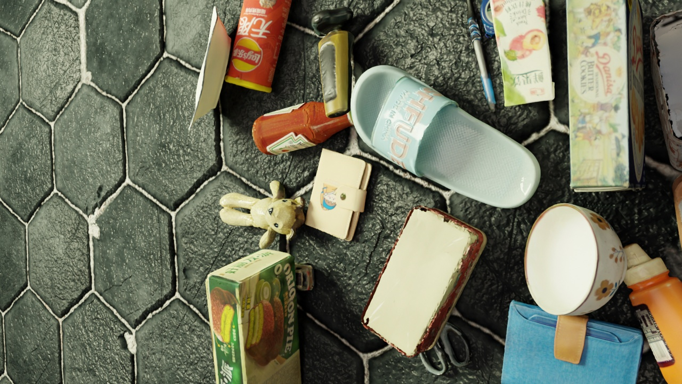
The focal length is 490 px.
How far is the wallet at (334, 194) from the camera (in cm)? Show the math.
Opposite edges: (350, 156), (329, 234)
Physical size parallel to the image plane ~ 11.4 cm
Size in the image = sqrt((350 - 329)**2 + (234 - 156)**2) = 81 px
Distance = focal length * physical size / size in the image = 490 * 11.4 / 81 = 69.0 cm
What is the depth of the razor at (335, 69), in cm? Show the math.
Opposite edges: (332, 9), (332, 117)
Physical size parallel to the image plane ~ 14.3 cm
Size in the image = 117 - 9 = 108 px
Distance = focal length * physical size / size in the image = 490 * 14.3 / 108 = 64.9 cm
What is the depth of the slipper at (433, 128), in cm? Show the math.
Opposite edges: (354, 86), (530, 198)
Physical size parallel to the image plane ~ 24.4 cm
Size in the image = sqrt((530 - 354)**2 + (198 - 86)**2) = 209 px
Distance = focal length * physical size / size in the image = 490 * 24.4 / 209 = 57.2 cm
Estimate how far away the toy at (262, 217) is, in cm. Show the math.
Opposite edges: (219, 214), (304, 214)
Physical size parallel to the image plane ~ 12.8 cm
Size in the image = 304 - 219 = 85 px
Distance = focal length * physical size / size in the image = 490 * 12.8 / 85 = 73.8 cm
